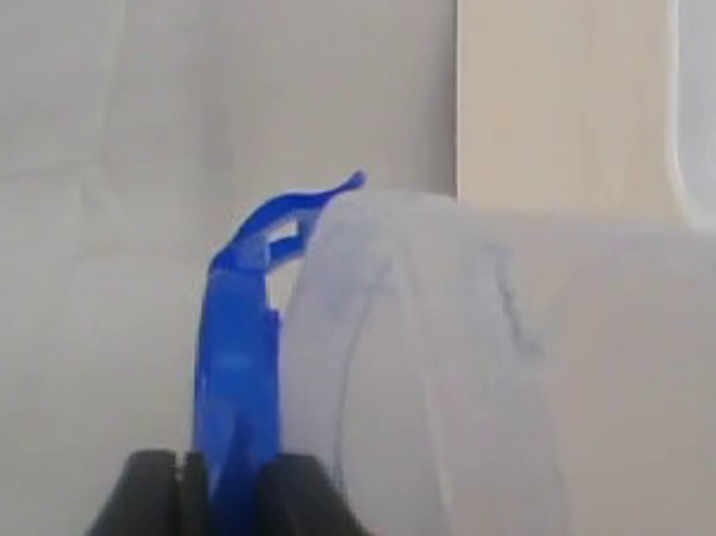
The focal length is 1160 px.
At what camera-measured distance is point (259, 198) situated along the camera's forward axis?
56.7cm

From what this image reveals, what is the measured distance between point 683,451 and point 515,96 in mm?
407

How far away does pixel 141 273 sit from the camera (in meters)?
0.549

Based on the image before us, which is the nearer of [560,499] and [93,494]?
[560,499]

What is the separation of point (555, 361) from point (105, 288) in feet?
1.460

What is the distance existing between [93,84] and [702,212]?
0.996 feet

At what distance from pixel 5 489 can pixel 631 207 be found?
30.4 centimetres

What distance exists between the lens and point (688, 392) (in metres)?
0.125

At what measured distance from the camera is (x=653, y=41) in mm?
406

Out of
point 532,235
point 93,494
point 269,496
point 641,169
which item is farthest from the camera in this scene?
point 93,494

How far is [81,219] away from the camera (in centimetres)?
54.3

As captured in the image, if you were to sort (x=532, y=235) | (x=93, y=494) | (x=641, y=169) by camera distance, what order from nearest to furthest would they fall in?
(x=532, y=235) → (x=641, y=169) → (x=93, y=494)

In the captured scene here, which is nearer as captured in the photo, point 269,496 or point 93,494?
point 269,496

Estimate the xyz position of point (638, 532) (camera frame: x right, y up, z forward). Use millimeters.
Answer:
(27, -26, 118)

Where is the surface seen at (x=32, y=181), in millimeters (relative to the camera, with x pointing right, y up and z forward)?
(-153, 41, 538)

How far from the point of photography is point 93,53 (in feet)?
1.804

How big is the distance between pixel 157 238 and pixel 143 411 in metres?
0.083

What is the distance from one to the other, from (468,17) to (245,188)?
0.442 ft

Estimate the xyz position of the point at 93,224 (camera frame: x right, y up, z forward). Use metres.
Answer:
(-0.125, 0.021, 0.544)

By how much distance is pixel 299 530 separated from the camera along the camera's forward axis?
97 millimetres

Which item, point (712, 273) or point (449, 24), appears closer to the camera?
point (712, 273)

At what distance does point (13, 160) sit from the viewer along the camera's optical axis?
536 millimetres

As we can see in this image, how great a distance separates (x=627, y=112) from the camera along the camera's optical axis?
0.423 metres
